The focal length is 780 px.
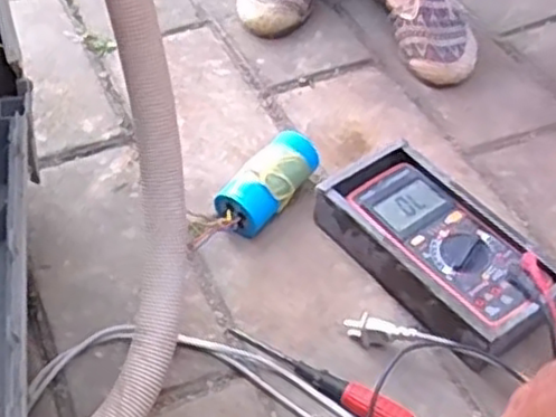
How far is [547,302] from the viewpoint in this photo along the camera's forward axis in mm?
637

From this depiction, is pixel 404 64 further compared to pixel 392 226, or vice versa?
pixel 404 64

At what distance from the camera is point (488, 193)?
0.77m

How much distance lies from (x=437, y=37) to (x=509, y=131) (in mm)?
131

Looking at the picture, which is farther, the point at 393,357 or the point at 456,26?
the point at 456,26

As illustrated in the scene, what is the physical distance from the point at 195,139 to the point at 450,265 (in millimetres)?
296

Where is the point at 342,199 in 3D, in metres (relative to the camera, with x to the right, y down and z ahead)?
(0.057, -0.008, 0.692)

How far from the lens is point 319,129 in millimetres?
826

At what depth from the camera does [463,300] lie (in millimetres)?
635

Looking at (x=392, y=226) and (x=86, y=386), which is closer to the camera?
(x=86, y=386)

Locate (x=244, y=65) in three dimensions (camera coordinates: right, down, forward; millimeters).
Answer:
(-39, -164, 889)

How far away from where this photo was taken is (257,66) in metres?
0.89

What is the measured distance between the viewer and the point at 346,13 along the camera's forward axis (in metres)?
0.97

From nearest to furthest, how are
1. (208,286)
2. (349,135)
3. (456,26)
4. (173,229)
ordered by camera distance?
(173,229), (208,286), (349,135), (456,26)

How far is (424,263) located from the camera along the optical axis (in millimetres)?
665

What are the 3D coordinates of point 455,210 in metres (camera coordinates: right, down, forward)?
(0.157, 0.002, 0.703)

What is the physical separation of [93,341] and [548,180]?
469 mm

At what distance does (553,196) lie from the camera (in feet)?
2.57

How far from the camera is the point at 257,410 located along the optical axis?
61.2cm

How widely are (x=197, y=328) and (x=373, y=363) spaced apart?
14.8 cm

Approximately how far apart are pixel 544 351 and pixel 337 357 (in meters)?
0.17

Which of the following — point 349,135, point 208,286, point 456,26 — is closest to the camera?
point 208,286

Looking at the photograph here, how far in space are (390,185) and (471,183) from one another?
0.10 meters
